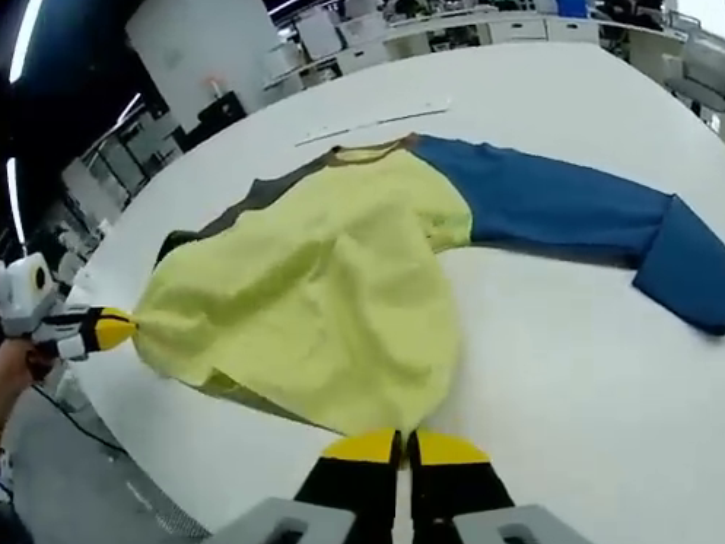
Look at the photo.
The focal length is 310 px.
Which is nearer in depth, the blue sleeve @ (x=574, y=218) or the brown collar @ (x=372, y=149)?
blue sleeve
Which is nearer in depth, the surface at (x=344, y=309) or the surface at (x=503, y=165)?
surface at (x=344, y=309)
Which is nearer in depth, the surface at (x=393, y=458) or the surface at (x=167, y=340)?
surface at (x=393, y=458)
